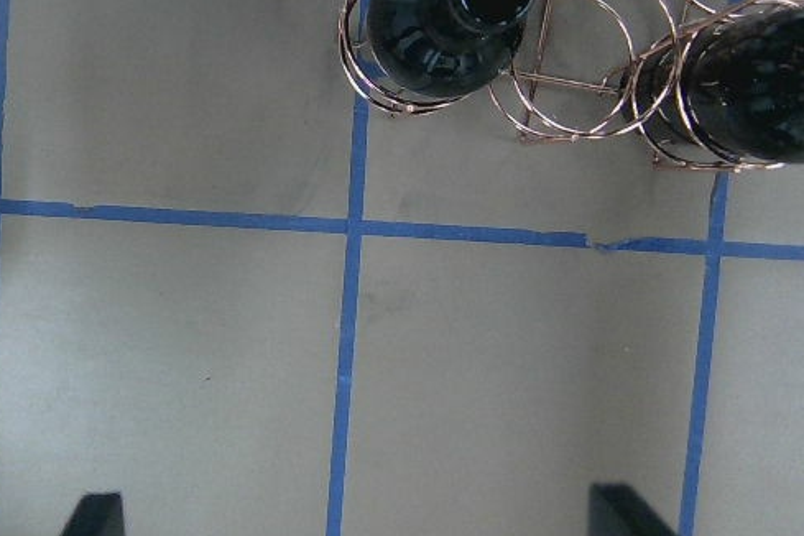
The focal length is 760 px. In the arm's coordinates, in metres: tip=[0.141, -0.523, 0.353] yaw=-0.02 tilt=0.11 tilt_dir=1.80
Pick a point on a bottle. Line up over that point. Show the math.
Bottle: pixel (449, 2)
Spot straight below the gripper: (329, 306)
Offset right in the image ≈ 0.041 m
Offset up in the image ≈ 0.133 m
Image right, in the arm's axes = (cos(yaw), sin(yaw)) = (cos(-0.02), sin(-0.02)) = (1.000, -0.020)
Image up, in the arm's axes = (-sin(yaw), cos(yaw)) = (0.020, 1.000)
Move = offset right × image right + offset up × image up = 0.041 × (1.000, -0.020) + 0.133 × (0.020, 1.000) = (0.044, 0.132) m
Target = tip + move = (0.141, -0.523) + (0.044, 0.132) = (0.185, -0.391) m
Distance to move = √(0.044² + 0.132²) = 0.139 m
Already lined up (within 0.02 m)? 0.139 ≥ 0.02, so no
